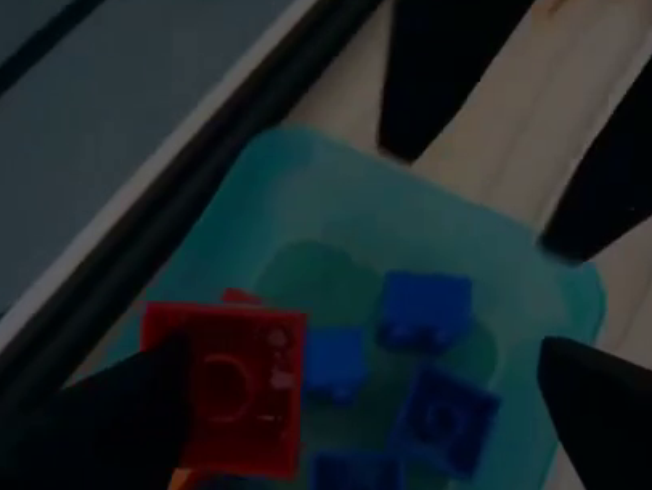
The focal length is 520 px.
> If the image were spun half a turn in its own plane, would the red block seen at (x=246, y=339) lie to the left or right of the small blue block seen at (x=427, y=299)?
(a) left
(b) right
b
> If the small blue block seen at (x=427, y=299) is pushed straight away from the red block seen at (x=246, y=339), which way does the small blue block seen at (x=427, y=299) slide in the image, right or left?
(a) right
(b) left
a
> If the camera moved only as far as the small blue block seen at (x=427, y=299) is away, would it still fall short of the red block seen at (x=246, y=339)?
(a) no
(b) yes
a
